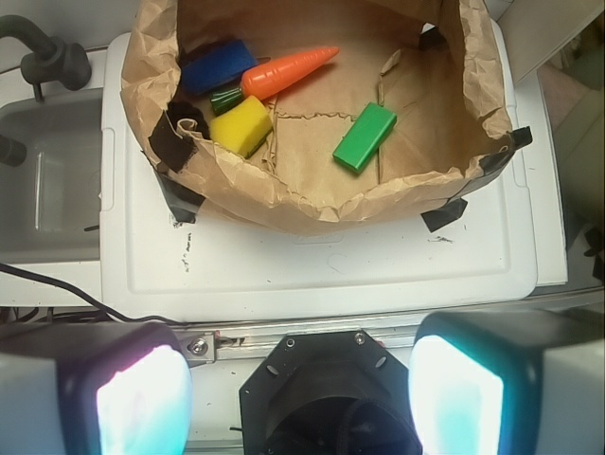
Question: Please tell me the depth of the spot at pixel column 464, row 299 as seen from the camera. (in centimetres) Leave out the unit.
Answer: 28.1

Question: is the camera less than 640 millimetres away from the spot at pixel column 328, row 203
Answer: yes

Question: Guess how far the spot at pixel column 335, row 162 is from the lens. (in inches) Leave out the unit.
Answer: 11.7

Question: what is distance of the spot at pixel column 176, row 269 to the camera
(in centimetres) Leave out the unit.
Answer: 28.9

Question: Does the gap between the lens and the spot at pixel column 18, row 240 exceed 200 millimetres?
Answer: yes

